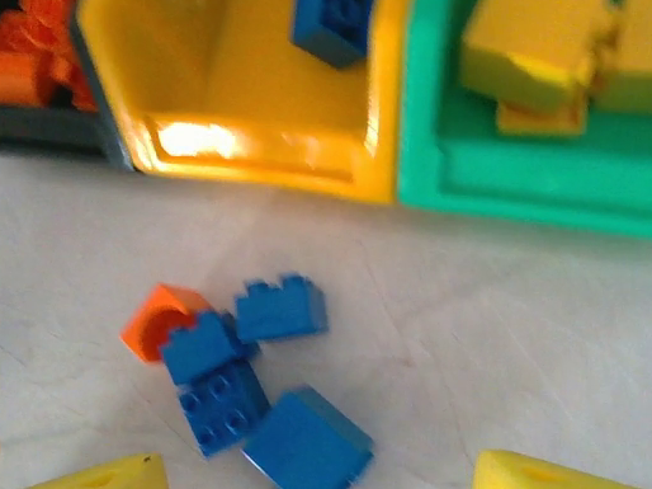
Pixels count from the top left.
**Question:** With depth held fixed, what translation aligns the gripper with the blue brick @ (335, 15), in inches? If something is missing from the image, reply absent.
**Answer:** right: 0.3, then up: 3.3

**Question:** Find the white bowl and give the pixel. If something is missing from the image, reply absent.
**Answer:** absent

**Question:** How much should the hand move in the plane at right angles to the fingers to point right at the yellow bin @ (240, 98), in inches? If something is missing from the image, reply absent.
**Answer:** left: 1.5, then up: 1.9

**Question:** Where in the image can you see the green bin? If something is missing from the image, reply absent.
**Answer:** (570, 174)

